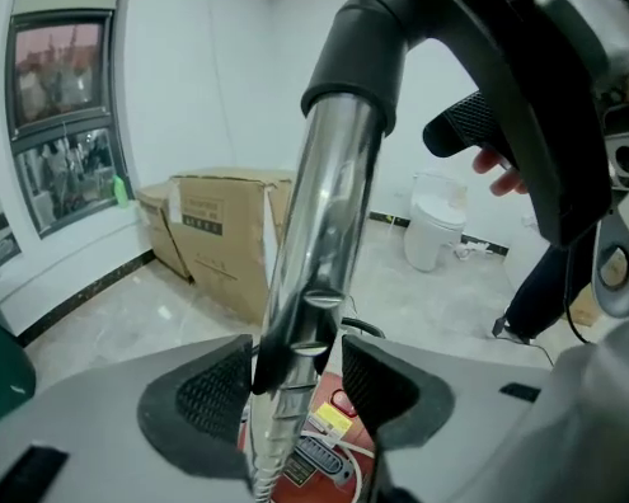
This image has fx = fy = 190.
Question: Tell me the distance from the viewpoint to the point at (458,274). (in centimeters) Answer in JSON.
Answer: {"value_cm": 128.9}

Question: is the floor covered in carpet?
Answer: no, it's a smooth, shiny floor

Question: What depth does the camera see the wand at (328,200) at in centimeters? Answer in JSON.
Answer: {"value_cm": 6.9}

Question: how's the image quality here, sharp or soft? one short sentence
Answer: It's a bit soft and hazy, with wide-angle distortion.

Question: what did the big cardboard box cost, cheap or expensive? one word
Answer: Unknown

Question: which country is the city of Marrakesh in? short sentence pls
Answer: Marrakesh is in Morocco.

